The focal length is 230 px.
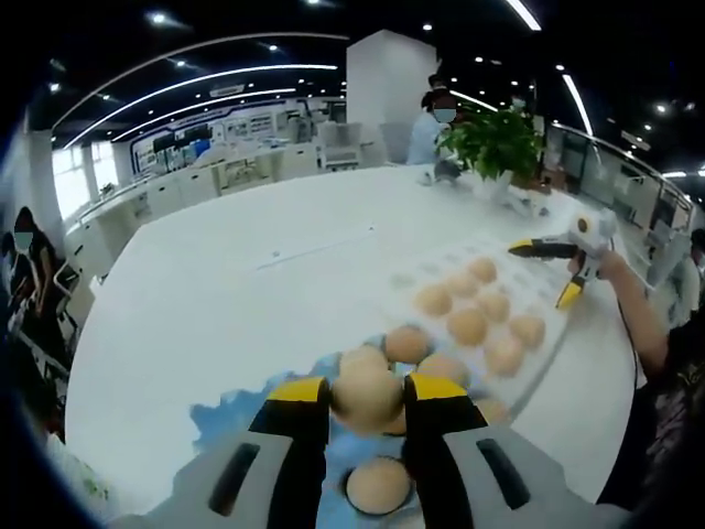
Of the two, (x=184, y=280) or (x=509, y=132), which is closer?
(x=184, y=280)

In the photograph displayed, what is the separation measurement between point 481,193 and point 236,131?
5952mm

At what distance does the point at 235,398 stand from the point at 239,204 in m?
0.680

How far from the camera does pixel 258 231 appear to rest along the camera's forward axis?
48.4 centimetres

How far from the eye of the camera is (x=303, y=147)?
2.311 metres

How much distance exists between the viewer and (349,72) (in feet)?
9.031

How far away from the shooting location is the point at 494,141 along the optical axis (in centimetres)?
54.9

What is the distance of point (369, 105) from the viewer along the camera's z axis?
2745mm

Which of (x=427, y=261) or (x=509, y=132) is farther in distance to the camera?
(x=509, y=132)

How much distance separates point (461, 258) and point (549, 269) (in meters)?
0.181

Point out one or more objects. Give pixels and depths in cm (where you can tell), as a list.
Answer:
- blue-floored tray [227,419]: 14.0 cm
- white egg tray [441,265]: 32.3 cm
- potted plant [497,144]: 53.4 cm
- large white round table [220,285]: 32.4 cm
- person [436,120]
- tan egg [366,406]: 9.3 cm

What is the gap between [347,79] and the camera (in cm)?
285.9

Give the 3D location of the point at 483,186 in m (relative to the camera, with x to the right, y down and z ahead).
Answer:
(0.416, -0.283, 0.686)

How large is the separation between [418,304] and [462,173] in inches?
44.71

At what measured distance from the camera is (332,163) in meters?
2.522

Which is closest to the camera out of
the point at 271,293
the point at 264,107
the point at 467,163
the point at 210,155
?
the point at 271,293

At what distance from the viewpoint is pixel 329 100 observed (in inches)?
172.16

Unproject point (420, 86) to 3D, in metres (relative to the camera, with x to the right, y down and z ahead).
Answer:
(0.867, -2.701, 2.586)
